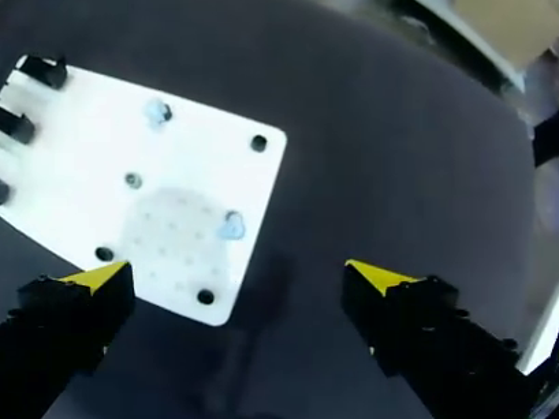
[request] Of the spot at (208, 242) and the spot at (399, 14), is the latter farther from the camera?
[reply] Yes.
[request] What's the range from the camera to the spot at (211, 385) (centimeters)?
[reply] 19.3 cm.
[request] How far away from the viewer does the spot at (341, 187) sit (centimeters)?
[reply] 23.7 cm.
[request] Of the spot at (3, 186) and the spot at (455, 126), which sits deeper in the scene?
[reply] The spot at (455, 126).
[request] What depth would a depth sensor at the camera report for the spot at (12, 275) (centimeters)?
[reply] 16.7 cm.
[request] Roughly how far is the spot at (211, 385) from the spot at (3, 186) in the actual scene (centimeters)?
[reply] 23.5 cm.
